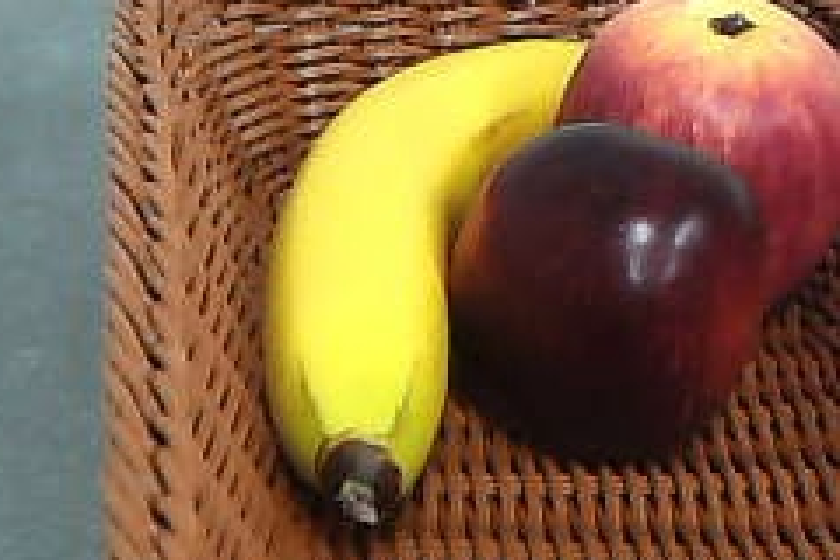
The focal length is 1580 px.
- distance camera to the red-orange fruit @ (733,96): 33.7 cm.
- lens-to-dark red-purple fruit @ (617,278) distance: 29.8 cm.
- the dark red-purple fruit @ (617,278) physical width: 5.9 cm.
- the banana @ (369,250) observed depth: 31.9 cm.
